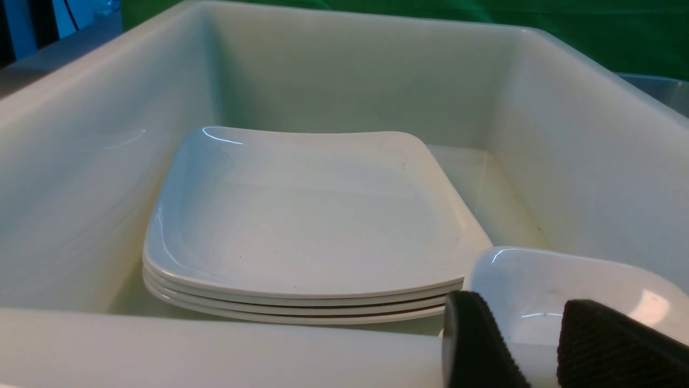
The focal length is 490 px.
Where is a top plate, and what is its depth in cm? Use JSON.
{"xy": [300, 214], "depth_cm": 38.0}
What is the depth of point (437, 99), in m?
0.559
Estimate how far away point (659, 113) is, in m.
0.322
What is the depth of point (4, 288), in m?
0.228
